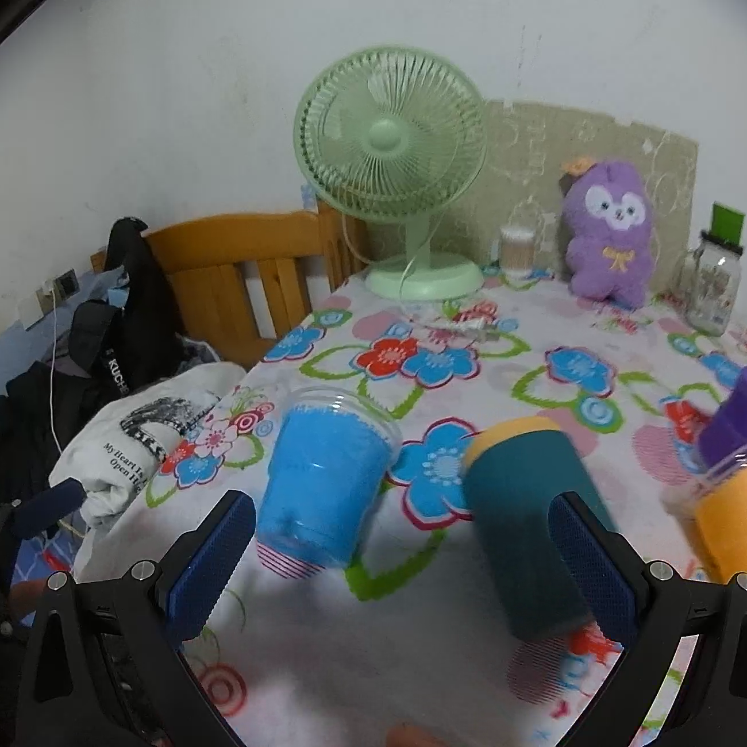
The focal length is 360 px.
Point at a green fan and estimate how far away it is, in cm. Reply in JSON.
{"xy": [389, 125], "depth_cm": 28.2}
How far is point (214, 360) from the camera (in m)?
0.803
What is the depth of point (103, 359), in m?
0.583
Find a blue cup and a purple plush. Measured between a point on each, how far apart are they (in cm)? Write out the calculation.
Blue cup: pixel (335, 450), depth ≈ 17.4 cm
Purple plush: pixel (606, 208), depth ≈ 37.3 cm
Difference in the image plane ≈ 41.8 cm
Depth difference = 37.3 − 17.4 = 19.9 cm
Straight-line distance = √(difference in the image plane² + depth difference²) = √(41.8² + 19.9²) = 46.3 cm
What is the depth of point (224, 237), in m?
0.616
